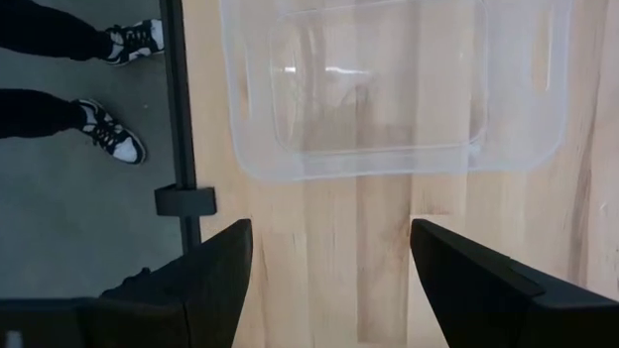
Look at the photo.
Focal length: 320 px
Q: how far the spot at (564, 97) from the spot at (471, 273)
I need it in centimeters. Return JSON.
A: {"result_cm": 25.3}
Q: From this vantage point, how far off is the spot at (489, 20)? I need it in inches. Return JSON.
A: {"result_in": 9.8}
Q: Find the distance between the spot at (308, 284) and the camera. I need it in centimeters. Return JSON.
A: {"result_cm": 30.1}
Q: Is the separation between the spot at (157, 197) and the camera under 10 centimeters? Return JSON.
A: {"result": false}
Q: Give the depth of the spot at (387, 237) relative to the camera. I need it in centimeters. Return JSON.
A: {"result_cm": 28.5}
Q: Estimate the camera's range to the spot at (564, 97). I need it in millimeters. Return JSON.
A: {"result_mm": 251}
